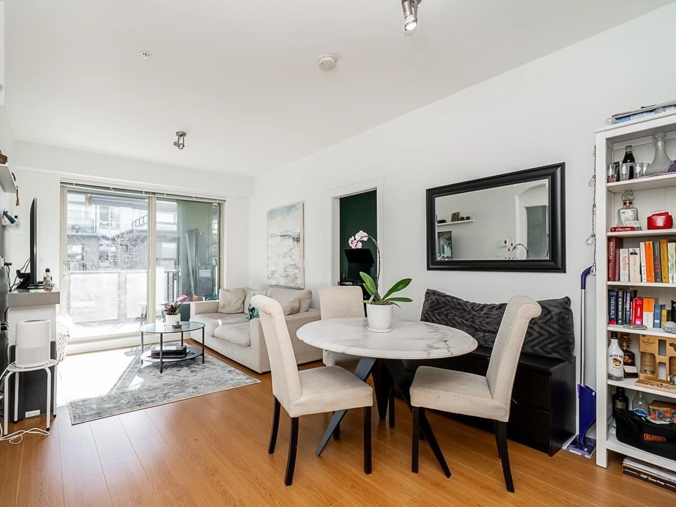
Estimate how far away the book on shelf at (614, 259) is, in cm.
211.3
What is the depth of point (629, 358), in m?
2.16
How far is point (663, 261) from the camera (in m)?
1.96
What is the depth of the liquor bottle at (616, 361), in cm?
208.8
